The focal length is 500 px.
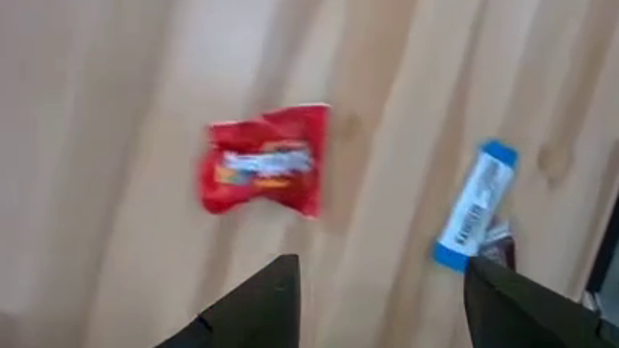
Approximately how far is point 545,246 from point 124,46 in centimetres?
33.2

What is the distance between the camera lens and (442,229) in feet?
1.139

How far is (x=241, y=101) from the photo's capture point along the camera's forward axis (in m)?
0.289

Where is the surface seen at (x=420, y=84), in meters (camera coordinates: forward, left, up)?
(0.324, -0.073, 0.059)

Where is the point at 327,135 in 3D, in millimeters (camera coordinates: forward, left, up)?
(309, -11, 24)

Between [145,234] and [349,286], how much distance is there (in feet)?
0.445

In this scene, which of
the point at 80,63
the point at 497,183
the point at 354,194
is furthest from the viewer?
the point at 497,183

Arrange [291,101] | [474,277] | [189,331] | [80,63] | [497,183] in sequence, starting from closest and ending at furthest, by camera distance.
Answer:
[189,331] < [474,277] < [80,63] < [291,101] < [497,183]

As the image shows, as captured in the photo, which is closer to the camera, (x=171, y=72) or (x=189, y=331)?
(x=189, y=331)

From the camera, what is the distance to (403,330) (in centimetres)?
35.2

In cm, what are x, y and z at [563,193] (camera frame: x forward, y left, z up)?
(37.9, -20.2, -1.5)

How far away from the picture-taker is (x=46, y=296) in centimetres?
27.5

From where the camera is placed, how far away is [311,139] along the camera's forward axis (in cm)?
29.8

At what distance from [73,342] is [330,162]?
0.181 m

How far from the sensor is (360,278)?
33.4 cm

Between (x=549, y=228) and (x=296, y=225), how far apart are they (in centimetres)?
21.1

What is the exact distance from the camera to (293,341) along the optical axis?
0.305 ft

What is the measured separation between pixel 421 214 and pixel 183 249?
0.160m

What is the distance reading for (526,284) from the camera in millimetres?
87

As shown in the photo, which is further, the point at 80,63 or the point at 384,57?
the point at 384,57

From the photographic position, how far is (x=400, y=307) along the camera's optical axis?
1.143 feet

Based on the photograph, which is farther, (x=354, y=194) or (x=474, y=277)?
(x=354, y=194)

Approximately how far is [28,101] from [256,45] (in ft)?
0.397
